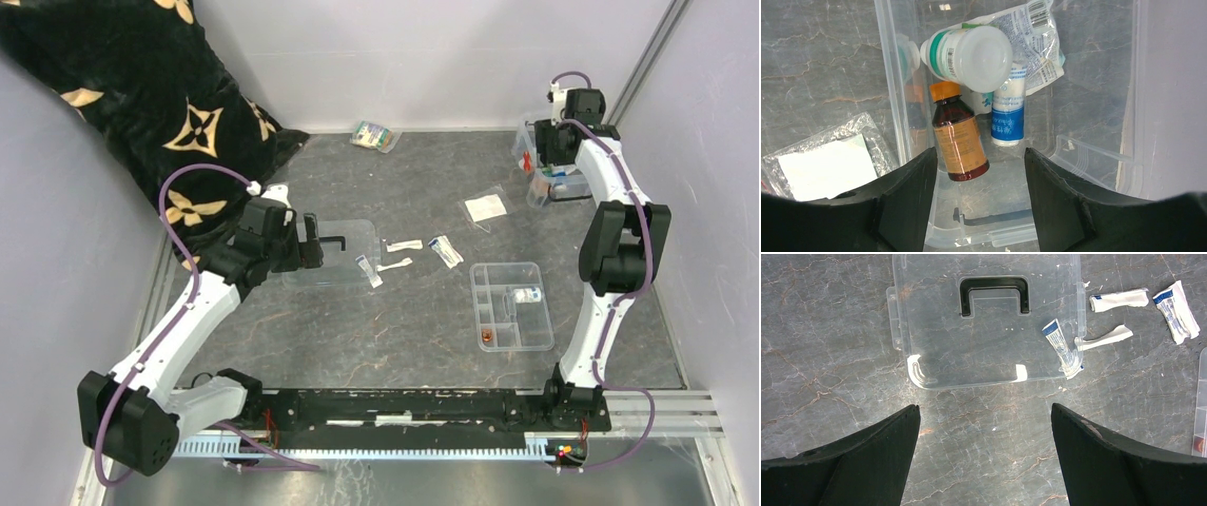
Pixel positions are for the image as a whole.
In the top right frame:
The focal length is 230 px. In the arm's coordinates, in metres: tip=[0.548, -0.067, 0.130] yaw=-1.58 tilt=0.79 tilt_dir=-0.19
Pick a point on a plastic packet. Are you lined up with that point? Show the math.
Plastic packet: at (1031, 32)
Going straight down, the gripper lands at: (968, 136)
Error right in the picture ~ 0.068 m
Error up in the picture ~ 0.104 m
Picture right, in the arm's axes = (cos(yaw), sin(yaw)) = (cos(-1.58), sin(-1.58)) = (-0.009, -1.000)
Picture up, in the arm's axes = (-sin(yaw), cos(yaw)) = (1.000, -0.009)
Move = error right * picture right + error up * picture up = 0.068 * (-0.009, -1.000) + 0.104 * (1.000, -0.009) = (0.103, -0.069) m
New position = tip + move = (0.548, -0.067) + (0.103, -0.069) = (0.651, -0.136) m
Distance to move = sqrt(0.103**2 + (-0.069)**2) = 0.124 m
Lined up (within 0.02 m)? 0.124 >= 0.02, so no
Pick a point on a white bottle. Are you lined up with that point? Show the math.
White bottle: at (971, 56)
Going straight down, the gripper lands at: (968, 136)
Error right in the picture ~ -0.003 m
Error up in the picture ~ 0.064 m
Picture right, in the arm's axes = (cos(yaw), sin(yaw)) = (cos(-1.58), sin(-1.58)) = (-0.009, -1.000)
Picture up, in the arm's axes = (-sin(yaw), cos(yaw)) = (1.000, -0.009)
Move = error right * picture right + error up * picture up = -0.003 * (-0.009, -1.000) + 0.064 * (1.000, -0.009) = (0.064, 0.002) m
New position = tip + move = (0.548, -0.067) + (0.064, 0.002) = (0.612, -0.065) m
Distance to move = sqrt(0.064**2 + 0.002**2) = 0.064 m
Lined up (within 0.02 m)? 0.064 >= 0.02, so no
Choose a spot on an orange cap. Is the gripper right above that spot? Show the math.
Orange cap: at (945, 90)
Going straight down, the gripper lands at: (968, 136)
Error right in the picture ~ -0.020 m
Error up in the picture ~ 0.043 m
Picture right, in the arm's axes = (cos(yaw), sin(yaw)) = (cos(-1.58), sin(-1.58)) = (-0.009, -1.000)
Picture up, in the arm's axes = (-sin(yaw), cos(yaw)) = (1.000, -0.009)
Move = error right * picture right + error up * picture up = -0.020 * (-0.009, -1.000) + 0.043 * (1.000, -0.009) = (0.043, 0.020) m
New position = tip + move = (0.548, -0.067) + (0.043, 0.020) = (0.591, -0.047) m
Distance to move = sqrt(0.043**2 + 0.020**2) = 0.047 m
Lined up (within 0.02 m)? 0.047 >= 0.02, so no
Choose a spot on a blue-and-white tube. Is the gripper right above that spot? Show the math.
Blue-and-white tube: at (1009, 113)
Going straight down, the gripper lands at: (968, 136)
Error right in the picture ~ 0.039 m
Error up in the picture ~ 0.021 m
Picture right, in the arm's axes = (cos(yaw), sin(yaw)) = (cos(-1.58), sin(-1.58)) = (-0.009, -1.000)
Picture up, in the arm's axes = (-sin(yaw), cos(yaw)) = (1.000, -0.009)
Move = error right * picture right + error up * picture up = 0.039 * (-0.009, -1.000) + 0.021 * (1.000, -0.009) = (0.021, -0.039) m
New position = tip + move = (0.548, -0.067) + (0.021, -0.039) = (0.569, -0.106) m
Distance to move = sqrt(0.021**2 + (-0.039)**2) = 0.044 m
Lined up (within 0.02 m)? 0.044 >= 0.02, so no
